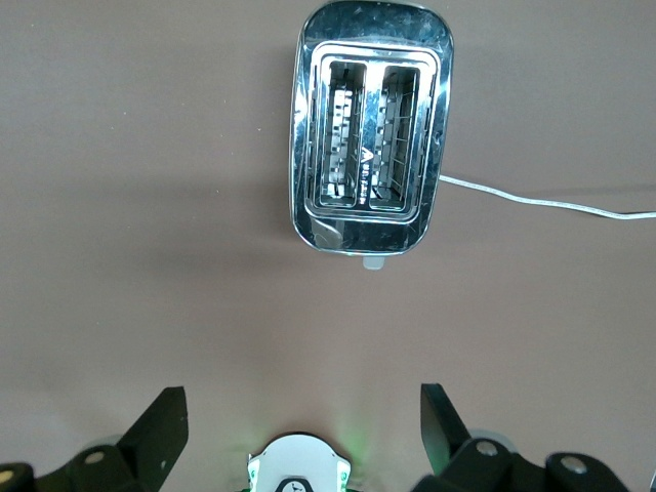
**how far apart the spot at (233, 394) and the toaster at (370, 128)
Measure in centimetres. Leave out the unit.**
52.2

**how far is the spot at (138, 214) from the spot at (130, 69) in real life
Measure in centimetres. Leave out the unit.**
20.5

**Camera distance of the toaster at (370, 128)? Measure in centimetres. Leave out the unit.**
39.1

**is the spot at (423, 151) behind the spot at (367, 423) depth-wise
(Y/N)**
N

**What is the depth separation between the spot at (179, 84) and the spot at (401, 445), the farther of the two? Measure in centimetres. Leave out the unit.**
17.9

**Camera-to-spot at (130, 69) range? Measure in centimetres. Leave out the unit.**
54.0

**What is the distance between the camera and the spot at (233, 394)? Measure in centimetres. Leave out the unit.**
69.1

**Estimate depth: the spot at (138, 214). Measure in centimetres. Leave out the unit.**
59.9

